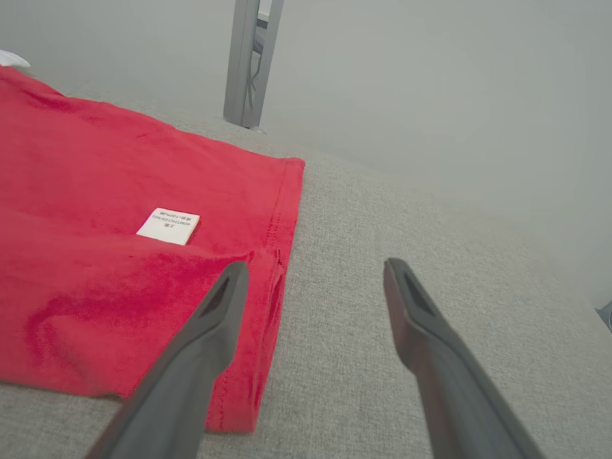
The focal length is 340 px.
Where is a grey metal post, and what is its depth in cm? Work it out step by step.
Position in the image: (250, 42)
Opposite edges: (230, 43), (275, 48)
Size in pixels = sqrt((275 - 230)^2 + (48 - 43)^2) = 45 px
Real size ≈ 7.4 cm
Distance from the camera = focal length * real size / size in pixels = 340 * 7.4 / 45 = 55.9 cm
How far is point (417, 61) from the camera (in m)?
0.529
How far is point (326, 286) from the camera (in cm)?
20.2
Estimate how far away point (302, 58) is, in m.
0.553
